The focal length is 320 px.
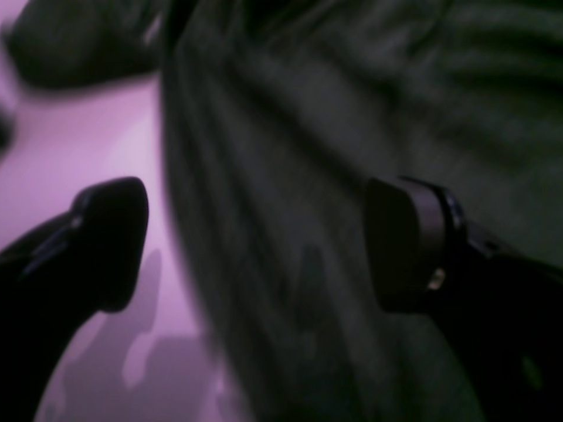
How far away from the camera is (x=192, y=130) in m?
0.202

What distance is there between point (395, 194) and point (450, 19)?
17.4cm

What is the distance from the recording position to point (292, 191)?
0.189 meters

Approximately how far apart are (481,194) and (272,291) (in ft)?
0.417

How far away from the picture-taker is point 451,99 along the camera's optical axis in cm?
19.2

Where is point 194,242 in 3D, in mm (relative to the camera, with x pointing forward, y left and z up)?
(192, 54, -19)

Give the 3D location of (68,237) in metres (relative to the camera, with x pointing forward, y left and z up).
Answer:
(0.064, 0.045, -0.006)

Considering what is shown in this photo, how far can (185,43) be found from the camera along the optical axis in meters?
0.212

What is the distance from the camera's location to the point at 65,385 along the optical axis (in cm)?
19.1

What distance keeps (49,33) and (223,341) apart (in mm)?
245

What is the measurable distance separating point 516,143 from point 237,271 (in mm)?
174

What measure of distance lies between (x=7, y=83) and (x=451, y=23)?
11.68 inches

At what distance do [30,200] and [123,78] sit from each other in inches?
4.16

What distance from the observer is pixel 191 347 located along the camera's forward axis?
184 millimetres

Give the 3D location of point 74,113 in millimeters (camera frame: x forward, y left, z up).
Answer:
(211, 143, 67)

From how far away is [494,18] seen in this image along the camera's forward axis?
192 mm

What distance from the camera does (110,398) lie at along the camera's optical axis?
7.36 inches

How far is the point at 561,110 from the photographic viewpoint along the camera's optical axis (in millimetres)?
185
